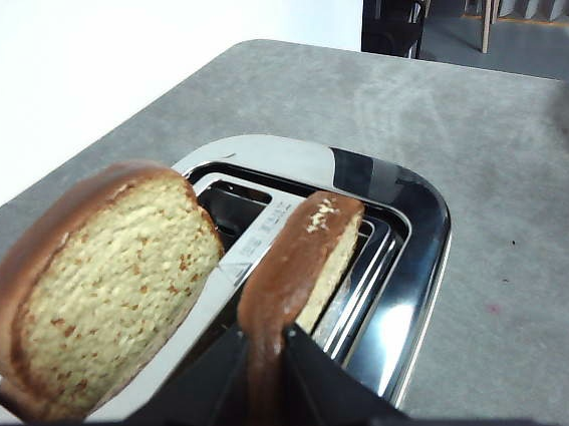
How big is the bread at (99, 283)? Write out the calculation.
Actual span ≈ 10.1 cm
Edges: (3, 377), (194, 192)
Span in pixels = √((194 - 3)² + (377 - 192)²) = 266 px
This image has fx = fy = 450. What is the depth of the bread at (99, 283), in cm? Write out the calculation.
Distance = focal length × actual span / span in pixels = 450 × 10.1 / 266 = 17.1 cm
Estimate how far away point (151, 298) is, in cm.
19.1
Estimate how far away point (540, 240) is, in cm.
44.1
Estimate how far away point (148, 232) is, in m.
0.184
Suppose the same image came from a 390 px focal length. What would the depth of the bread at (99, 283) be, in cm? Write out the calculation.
Distance = focal length × actual span / span in pixels = 390 × 10.1 / 266 = 14.8 cm
